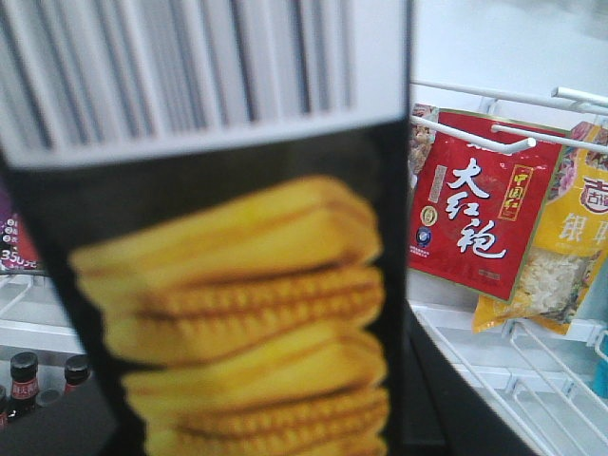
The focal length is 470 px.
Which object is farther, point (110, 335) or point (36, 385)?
point (36, 385)

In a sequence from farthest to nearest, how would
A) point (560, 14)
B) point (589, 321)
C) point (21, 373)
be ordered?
point (589, 321)
point (21, 373)
point (560, 14)

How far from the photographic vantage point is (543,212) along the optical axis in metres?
0.56

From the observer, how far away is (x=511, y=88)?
584 millimetres

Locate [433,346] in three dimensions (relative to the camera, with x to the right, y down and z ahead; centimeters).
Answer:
(2.5, 2.5, 8.4)

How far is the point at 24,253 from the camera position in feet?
1.63

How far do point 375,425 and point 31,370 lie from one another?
680mm

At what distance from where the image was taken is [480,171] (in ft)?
1.84

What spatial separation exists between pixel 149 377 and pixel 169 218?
2.2cm

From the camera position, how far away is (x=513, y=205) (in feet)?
1.82

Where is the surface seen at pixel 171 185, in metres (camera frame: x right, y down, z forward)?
(-0.014, -0.003, 0.054)

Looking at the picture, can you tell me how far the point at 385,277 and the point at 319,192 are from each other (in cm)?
1.6

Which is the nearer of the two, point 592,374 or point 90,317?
point 90,317

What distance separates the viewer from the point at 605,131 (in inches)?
22.03

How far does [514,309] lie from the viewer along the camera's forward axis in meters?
0.60

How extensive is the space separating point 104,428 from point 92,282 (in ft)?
0.07

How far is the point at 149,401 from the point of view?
0.06 meters

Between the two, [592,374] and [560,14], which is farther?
[592,374]

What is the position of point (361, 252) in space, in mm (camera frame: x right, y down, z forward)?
(9, 6, 61)

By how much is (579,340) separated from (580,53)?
0.42m

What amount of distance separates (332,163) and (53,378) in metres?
0.73

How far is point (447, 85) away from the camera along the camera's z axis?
0.55 m

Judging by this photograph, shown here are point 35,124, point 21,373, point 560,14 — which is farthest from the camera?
point 21,373
